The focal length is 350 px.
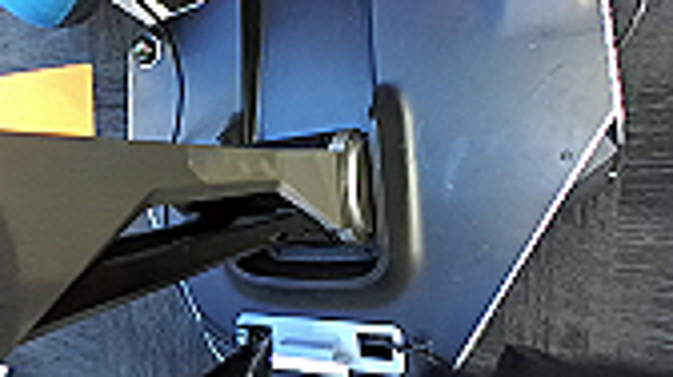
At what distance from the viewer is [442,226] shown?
38.2 centimetres

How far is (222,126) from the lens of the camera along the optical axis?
0.51 metres

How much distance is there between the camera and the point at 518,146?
35.6 cm

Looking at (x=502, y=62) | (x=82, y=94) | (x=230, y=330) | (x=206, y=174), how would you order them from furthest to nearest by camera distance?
(x=82, y=94) > (x=230, y=330) > (x=502, y=62) > (x=206, y=174)

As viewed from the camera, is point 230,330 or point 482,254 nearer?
point 482,254

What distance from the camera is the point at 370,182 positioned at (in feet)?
1.26

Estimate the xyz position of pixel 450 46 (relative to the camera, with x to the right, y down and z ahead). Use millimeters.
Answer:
(138, -162, 387)

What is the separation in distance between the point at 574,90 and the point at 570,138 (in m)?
0.05

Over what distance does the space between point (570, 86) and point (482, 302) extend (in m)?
0.23

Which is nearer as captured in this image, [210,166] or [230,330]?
[210,166]

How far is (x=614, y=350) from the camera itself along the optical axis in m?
0.58

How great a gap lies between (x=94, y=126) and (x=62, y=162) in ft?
3.42

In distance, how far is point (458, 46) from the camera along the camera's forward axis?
1.261 feet

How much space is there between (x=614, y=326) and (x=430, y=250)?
43.9 centimetres

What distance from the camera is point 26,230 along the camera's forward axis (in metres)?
0.12

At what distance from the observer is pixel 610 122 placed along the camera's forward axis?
0.33 meters

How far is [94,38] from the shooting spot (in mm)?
982

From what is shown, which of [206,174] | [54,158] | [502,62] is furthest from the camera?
[502,62]

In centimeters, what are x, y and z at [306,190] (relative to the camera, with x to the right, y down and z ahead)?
(-1.7, -0.1, 29.4)

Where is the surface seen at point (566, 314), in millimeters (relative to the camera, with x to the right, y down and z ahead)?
(411, 211, 595)

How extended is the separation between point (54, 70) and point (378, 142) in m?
1.11

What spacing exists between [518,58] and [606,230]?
0.38 m

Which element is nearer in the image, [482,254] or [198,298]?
[482,254]
